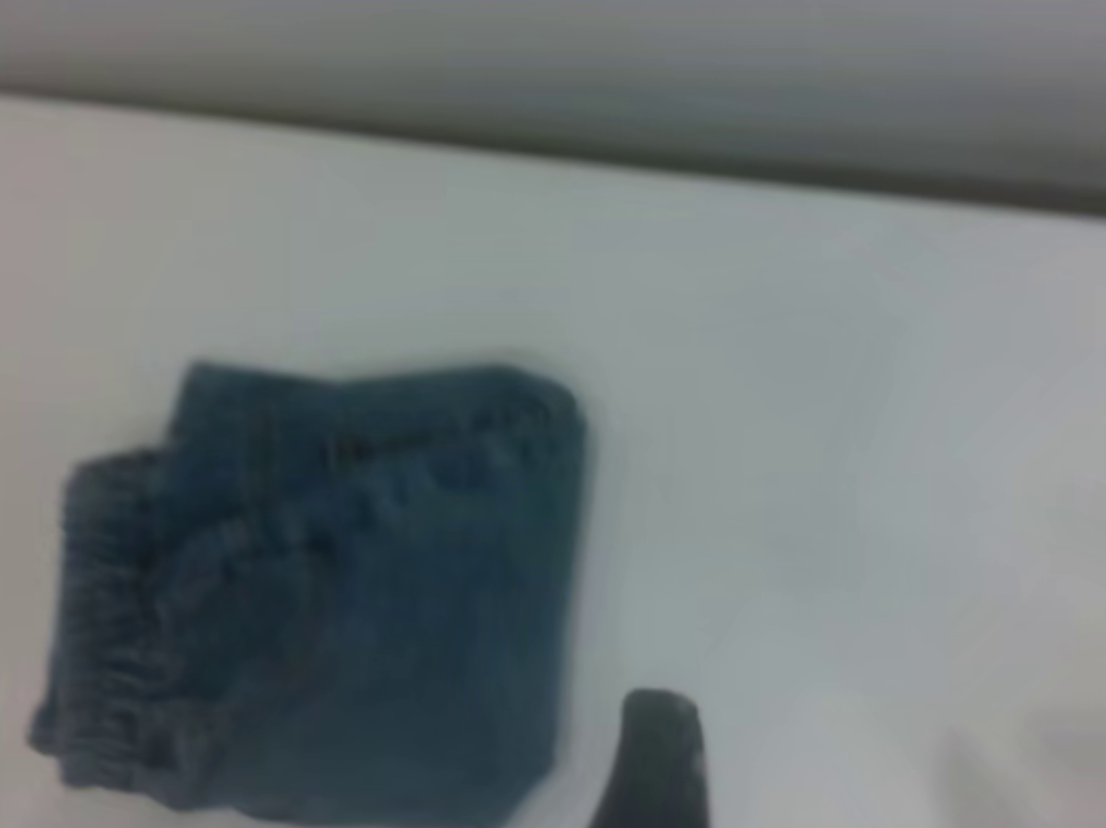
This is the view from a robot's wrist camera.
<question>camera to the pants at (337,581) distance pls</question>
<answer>The pants at (337,581) sits about 57.2 cm away.</answer>
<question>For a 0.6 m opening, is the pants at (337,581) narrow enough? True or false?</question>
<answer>true</answer>
